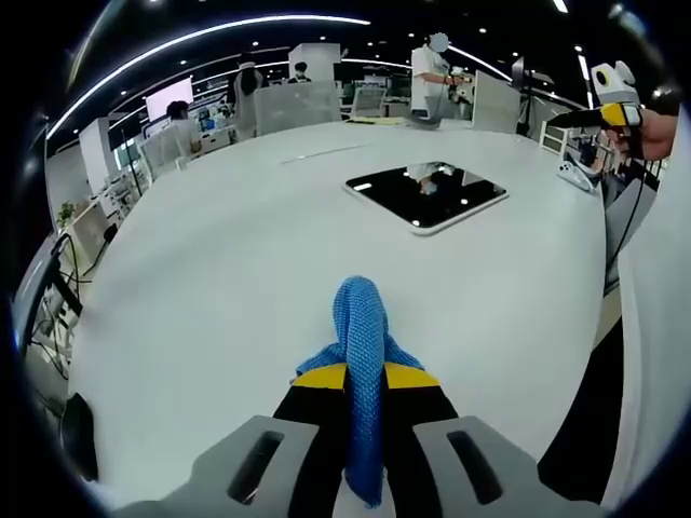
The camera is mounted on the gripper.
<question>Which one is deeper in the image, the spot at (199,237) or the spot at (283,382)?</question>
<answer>the spot at (199,237)</answer>
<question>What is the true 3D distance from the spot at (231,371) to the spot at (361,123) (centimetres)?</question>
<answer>104.6 cm</answer>
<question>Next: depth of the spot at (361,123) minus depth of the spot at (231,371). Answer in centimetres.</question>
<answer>76.8 cm</answer>
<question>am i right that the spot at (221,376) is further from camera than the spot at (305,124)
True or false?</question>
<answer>false</answer>
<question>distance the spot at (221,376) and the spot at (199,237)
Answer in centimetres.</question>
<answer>20.3 cm</answer>
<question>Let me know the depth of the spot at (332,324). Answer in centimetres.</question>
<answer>15.3 cm</answer>
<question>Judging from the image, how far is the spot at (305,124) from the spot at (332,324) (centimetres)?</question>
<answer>119.1 cm</answer>
